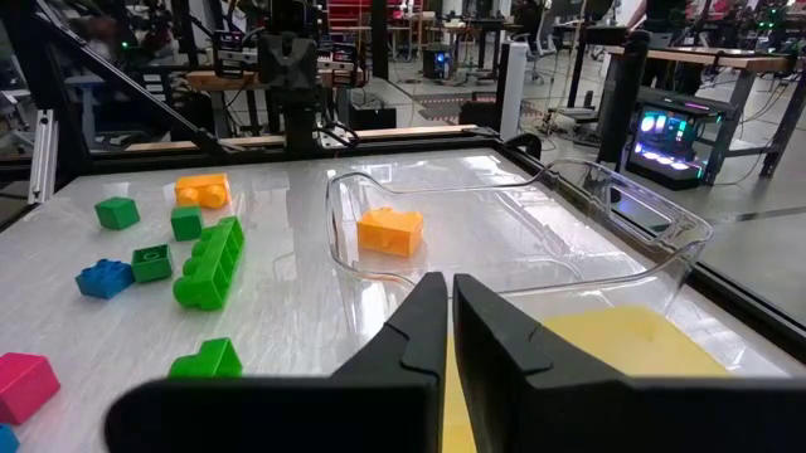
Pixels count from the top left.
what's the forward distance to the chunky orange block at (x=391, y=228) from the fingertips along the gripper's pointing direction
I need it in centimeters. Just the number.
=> 31.3
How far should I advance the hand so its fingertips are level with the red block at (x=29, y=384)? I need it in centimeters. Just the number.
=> 11.5
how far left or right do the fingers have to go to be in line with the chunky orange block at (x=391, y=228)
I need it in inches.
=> left: 1.0
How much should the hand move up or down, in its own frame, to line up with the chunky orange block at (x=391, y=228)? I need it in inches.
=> down: 3.9
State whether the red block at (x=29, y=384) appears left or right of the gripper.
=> left
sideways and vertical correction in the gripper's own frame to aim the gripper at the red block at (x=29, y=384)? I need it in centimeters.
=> left: 25.5 / down: 13.3
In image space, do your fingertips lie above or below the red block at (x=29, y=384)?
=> above
